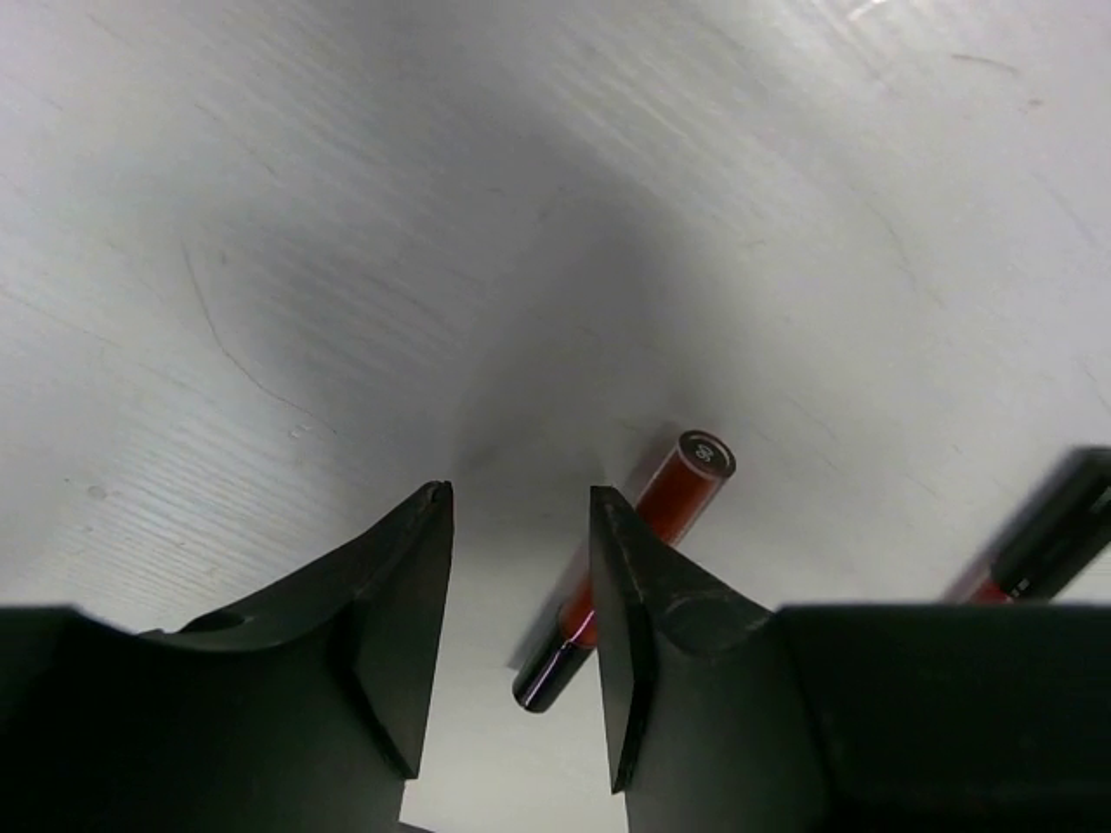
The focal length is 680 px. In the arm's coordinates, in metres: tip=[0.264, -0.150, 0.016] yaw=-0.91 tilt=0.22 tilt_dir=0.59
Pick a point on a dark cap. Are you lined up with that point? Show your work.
Dark cap: pixel (558, 658)
Where the gripper would land: (518, 484)
Offset right in the image ~ 0.010 m
Offset up in the image ~ -0.057 m
Image right, in the arm's axes = (cos(yaw), sin(yaw)) = (cos(-0.91), sin(-0.91)) = (0.614, -0.790)
Image up, in the arm's axes = (-sin(yaw), cos(yaw)) = (0.790, 0.614)
Move = offset right * image right + offset up * image up = 0.010 * (0.614, -0.790) + (-0.057) * (0.790, 0.614) = (-0.039, -0.043) m
Goal = tip + move = (0.264, -0.150) + (-0.039, -0.043) = (0.225, -0.193) m
Length of the move = sqrt((-0.039)**2 + (-0.043)**2) = 0.058 m
Lined up (within 0.02 m)? 0.058 >= 0.02, so no
